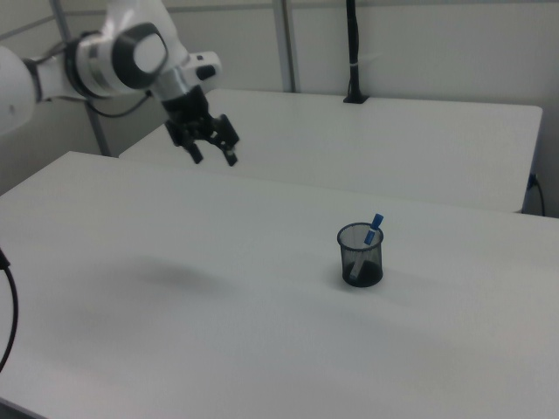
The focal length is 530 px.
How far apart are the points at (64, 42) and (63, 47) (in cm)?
1.8
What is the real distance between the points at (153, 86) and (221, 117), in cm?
12.6
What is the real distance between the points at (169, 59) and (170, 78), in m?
0.03
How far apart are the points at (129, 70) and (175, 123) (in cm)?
17.9
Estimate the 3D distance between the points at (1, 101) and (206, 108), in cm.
40.4
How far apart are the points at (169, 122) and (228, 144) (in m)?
0.14
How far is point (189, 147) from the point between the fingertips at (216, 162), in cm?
5.9
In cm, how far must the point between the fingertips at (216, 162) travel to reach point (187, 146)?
6.3
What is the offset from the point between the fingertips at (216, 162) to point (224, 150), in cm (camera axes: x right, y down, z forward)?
2.2, -1.7, -6.1
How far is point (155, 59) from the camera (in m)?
0.80
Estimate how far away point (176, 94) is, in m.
0.89
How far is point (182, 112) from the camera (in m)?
0.92
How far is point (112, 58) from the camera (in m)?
0.76
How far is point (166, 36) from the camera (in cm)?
84.4
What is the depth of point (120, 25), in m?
0.78
